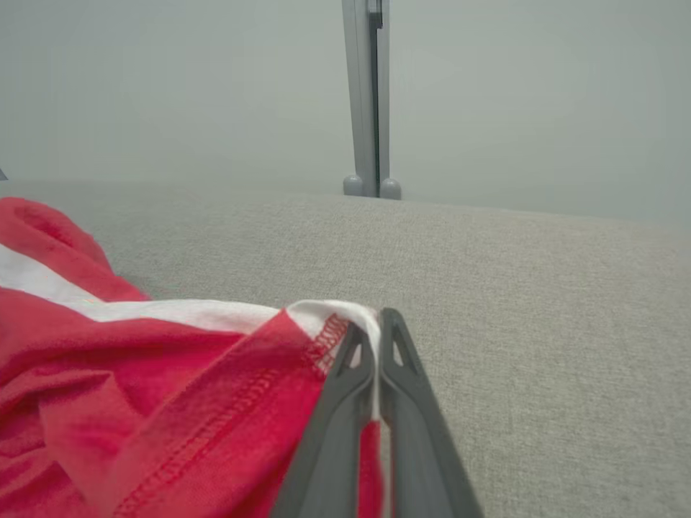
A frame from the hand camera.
what's the real distance the surface at (207,81) to the surface at (492,485)
Measure in millimetres.

roughly 737 millimetres

what's the real distance the surface at (70,344) to the surface at (268,51)
Measure in millimetres.

roughly 583 millimetres

what's the real distance the surface at (473,342) to the surface at (501,498)
Measure in millimetres.

roughly 82 millimetres

Estimate how far from the lens the surface at (466,160) is. Measure in millimetres.

roughly 609 millimetres

I need to know which is nearer the camera, the surface at (268,51) or the surface at (473,342).

the surface at (473,342)

distance from camera to the surface at (207,81) (millimetres)?

roughly 668 millimetres

From where this photo was taken, how far away is the surface at (501,498) (millimetres)?

roughly 132 millimetres

How far from the camera would you say the surface at (492,485) is (millimetres)?

roughly 136 millimetres

